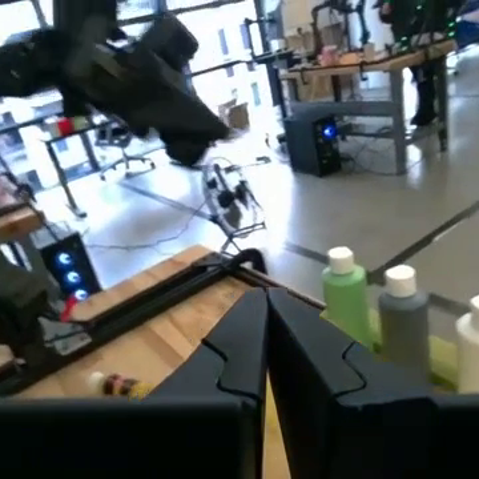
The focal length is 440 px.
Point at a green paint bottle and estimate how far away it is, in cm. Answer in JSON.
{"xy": [345, 274], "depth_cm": 49.4}
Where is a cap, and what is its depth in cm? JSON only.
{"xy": [401, 285], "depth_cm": 42.9}
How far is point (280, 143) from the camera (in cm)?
473.0
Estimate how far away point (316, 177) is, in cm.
364.7
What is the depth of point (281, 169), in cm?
404.6
